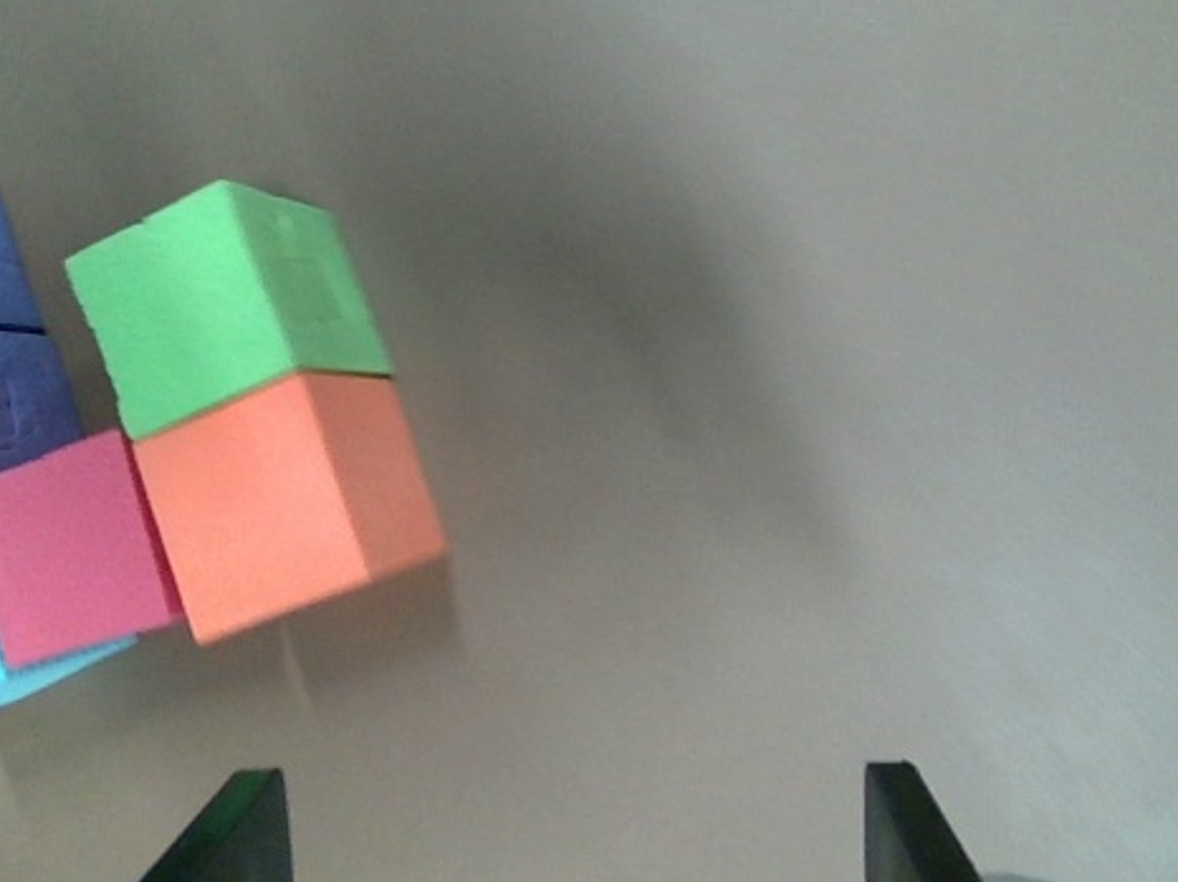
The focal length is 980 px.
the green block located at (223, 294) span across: 0.059 m.
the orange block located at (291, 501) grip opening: 0.081 m.
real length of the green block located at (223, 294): 0.083 m.
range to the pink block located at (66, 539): 0.292 m.
